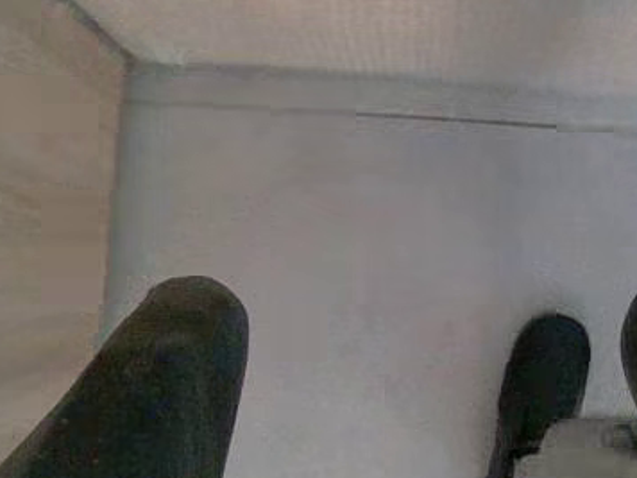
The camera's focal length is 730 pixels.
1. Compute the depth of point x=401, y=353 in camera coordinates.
That's 629 millimetres.
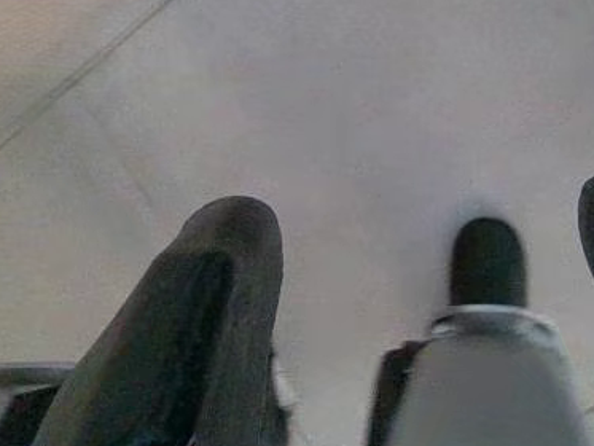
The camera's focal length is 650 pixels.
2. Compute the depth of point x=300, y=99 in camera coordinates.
That's 634 millimetres.
